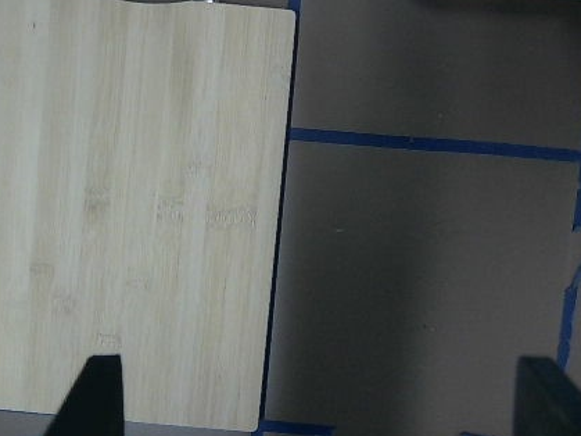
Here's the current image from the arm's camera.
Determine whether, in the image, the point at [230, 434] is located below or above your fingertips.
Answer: below
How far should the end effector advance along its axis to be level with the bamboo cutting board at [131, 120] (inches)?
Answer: 13.6 inches
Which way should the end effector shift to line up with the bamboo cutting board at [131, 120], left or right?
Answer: left
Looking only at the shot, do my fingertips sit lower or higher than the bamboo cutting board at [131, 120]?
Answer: lower
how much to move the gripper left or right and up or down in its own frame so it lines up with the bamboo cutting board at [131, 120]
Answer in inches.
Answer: 4.6 inches left, 1.6 inches up
